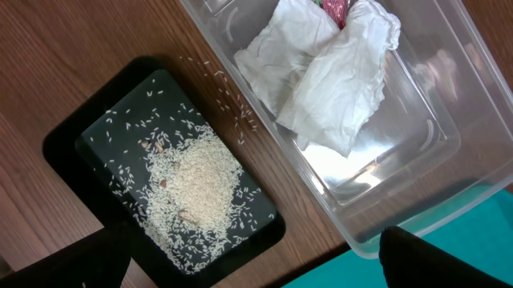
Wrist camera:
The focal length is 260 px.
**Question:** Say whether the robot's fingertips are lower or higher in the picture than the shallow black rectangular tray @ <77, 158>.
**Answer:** Lower

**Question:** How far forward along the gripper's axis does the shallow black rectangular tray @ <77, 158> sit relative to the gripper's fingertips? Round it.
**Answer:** Around 9 in

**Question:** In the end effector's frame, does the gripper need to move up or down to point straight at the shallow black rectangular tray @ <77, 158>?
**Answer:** Down

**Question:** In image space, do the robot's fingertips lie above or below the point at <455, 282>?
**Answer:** Above

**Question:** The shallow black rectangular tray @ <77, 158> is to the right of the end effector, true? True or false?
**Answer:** False

